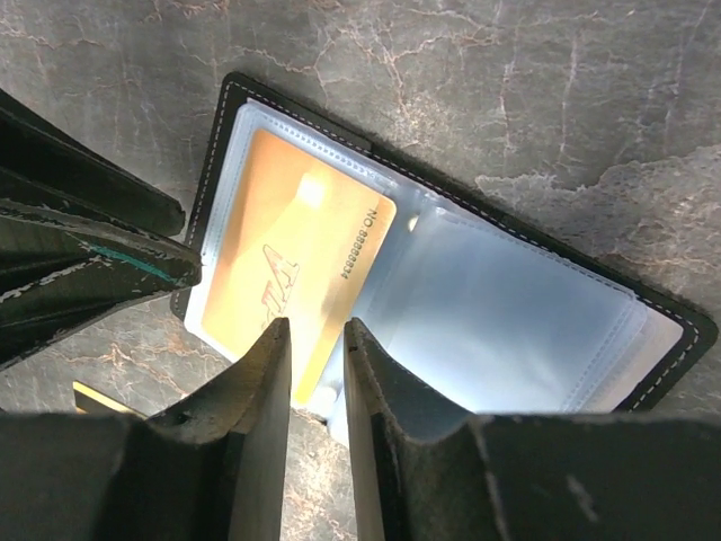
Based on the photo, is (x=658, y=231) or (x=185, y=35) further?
(x=185, y=35)

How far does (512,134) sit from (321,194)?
5.7 centimetres

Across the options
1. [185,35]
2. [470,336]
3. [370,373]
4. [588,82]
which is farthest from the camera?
[185,35]

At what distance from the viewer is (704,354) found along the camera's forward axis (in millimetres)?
129

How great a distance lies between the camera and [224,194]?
16.7cm

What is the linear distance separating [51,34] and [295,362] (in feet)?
0.560

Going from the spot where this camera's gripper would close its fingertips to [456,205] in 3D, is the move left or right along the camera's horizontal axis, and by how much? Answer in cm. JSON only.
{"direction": "right", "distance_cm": 4.0}

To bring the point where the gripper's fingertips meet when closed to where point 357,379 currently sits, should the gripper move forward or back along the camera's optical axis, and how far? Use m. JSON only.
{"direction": "back", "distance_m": 0.052}

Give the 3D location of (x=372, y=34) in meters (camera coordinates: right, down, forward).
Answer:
(0.003, -0.068, 0.140)

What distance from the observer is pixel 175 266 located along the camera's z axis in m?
0.152

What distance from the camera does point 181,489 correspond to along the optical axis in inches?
1.76

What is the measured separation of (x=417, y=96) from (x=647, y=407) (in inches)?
4.11

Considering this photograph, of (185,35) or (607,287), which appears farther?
(185,35)

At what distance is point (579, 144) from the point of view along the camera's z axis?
0.417 ft

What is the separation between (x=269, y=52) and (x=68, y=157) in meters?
0.071

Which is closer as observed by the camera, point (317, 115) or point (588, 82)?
point (588, 82)

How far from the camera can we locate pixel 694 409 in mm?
134

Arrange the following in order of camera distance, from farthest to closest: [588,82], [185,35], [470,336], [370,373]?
[185,35] → [470,336] → [588,82] → [370,373]

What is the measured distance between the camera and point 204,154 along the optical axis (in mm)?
178

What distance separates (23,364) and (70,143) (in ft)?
0.687

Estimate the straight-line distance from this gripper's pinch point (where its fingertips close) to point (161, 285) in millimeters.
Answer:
53

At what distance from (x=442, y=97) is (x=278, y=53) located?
5.5cm

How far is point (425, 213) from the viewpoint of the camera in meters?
0.141

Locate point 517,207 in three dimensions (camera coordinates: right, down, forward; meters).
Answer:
(0.043, -0.017, 0.138)

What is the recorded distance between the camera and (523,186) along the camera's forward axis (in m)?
0.135

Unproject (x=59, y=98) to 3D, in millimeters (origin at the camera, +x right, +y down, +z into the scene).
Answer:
(-132, -75, 202)

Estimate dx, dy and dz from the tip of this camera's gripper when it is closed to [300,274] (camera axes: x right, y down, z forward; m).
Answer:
(-0.007, -0.016, 0.014)
